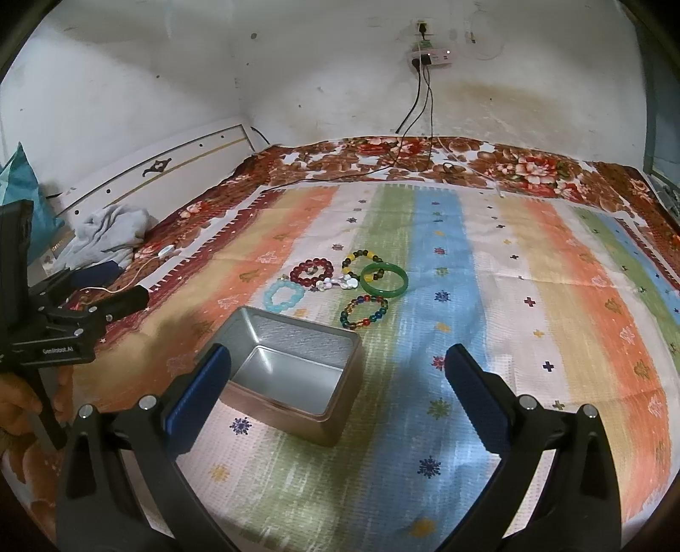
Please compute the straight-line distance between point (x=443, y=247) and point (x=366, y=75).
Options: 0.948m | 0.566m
0.948m
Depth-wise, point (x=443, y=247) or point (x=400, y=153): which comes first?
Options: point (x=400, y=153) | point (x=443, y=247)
point (x=443, y=247)
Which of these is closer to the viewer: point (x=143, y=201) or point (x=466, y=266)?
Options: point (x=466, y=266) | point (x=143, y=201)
point (x=466, y=266)
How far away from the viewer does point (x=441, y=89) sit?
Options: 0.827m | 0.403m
0.827m
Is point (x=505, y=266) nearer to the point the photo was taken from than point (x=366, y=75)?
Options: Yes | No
Yes
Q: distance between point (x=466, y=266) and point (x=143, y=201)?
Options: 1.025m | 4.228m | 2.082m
1.025m
